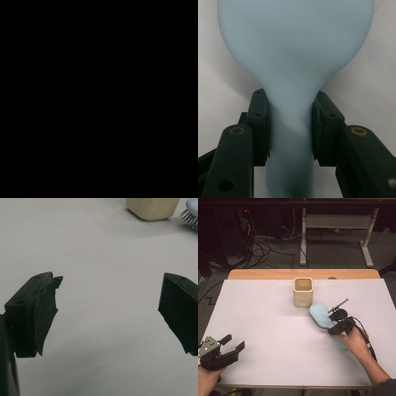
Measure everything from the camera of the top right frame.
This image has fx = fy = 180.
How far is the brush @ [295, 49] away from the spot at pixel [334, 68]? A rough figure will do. 2 centimetres
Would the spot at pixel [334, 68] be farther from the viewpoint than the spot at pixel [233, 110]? no
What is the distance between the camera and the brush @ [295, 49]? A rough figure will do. 7 centimetres
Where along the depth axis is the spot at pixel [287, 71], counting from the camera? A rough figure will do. 8 centimetres
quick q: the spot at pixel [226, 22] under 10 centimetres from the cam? yes
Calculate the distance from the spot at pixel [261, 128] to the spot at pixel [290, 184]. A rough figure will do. 3 centimetres
